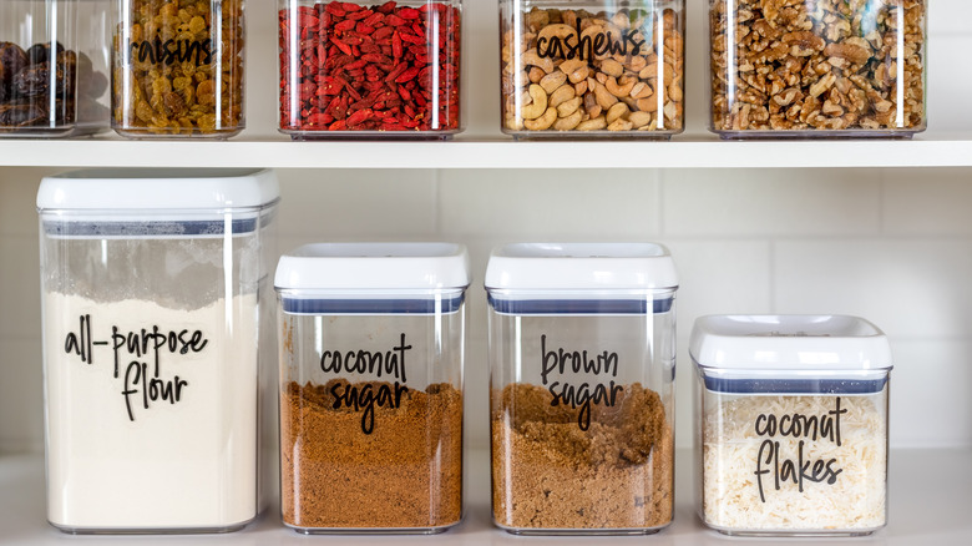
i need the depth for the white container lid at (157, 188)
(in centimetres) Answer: 99.4 centimetres
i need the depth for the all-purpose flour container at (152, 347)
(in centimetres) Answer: 100.0 centimetres
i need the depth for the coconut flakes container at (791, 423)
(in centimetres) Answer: 99.6 centimetres
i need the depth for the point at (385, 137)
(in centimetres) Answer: 100.6 centimetres
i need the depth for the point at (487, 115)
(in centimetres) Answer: 118.1 centimetres
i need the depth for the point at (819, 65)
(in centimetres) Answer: 98.6 centimetres
